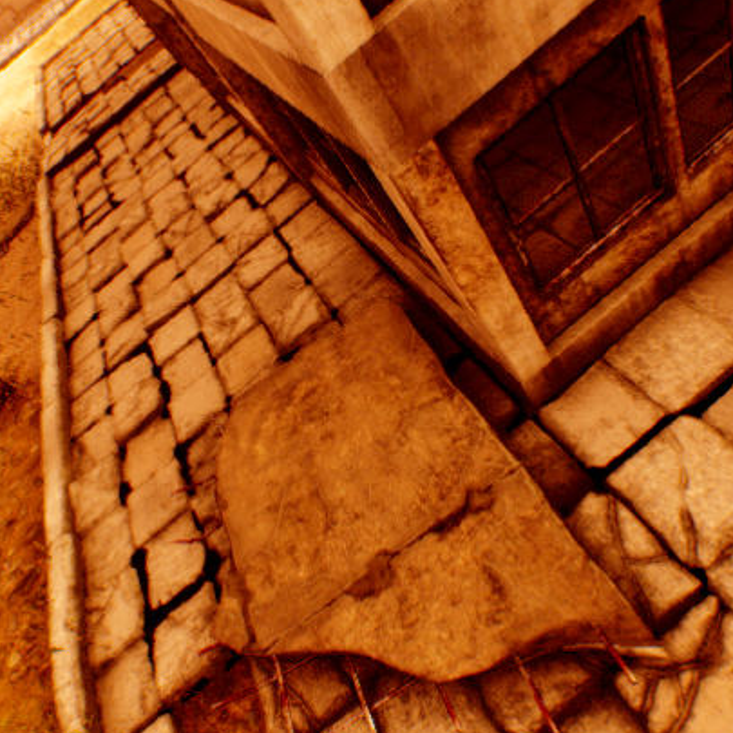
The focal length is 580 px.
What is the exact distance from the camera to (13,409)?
1006 centimetres

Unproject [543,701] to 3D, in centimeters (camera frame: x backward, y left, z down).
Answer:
(-406, -116, 217)

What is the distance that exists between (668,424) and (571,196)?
2.40 m

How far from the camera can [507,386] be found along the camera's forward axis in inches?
219

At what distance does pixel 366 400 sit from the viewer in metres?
5.47

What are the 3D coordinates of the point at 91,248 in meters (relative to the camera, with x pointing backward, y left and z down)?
(-11.76, 5.71, -2.48)

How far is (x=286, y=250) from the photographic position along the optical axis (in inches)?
324

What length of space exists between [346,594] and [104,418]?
5.24 m

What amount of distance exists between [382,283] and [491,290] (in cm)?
289

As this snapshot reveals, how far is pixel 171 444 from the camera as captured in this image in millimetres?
7290

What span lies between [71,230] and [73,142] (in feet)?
17.1

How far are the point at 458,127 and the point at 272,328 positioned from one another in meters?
4.55

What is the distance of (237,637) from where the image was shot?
485cm

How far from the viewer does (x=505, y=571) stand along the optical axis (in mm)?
4085

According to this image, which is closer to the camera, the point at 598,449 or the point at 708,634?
the point at 708,634

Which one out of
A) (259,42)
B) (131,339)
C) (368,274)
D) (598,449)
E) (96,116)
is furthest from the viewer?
(96,116)

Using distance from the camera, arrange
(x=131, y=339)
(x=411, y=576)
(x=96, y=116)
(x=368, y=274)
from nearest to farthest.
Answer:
(x=411, y=576) < (x=368, y=274) < (x=131, y=339) < (x=96, y=116)

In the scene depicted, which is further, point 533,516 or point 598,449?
point 598,449

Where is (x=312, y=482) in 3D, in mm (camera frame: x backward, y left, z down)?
(-5261, 483, 1000)

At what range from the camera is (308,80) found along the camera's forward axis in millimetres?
2994

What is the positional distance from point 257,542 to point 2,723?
3039mm

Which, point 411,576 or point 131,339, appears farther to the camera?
point 131,339

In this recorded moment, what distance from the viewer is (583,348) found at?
496cm
